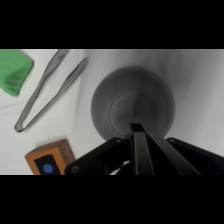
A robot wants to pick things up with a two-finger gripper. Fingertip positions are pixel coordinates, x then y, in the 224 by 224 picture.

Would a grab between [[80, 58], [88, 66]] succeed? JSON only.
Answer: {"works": true}

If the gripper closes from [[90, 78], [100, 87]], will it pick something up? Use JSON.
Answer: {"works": false, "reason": "misses"}

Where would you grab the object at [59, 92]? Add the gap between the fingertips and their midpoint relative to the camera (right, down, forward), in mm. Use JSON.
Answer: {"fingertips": [[67, 74], [76, 83]], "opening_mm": 28, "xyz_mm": [-85, -72, 254]}

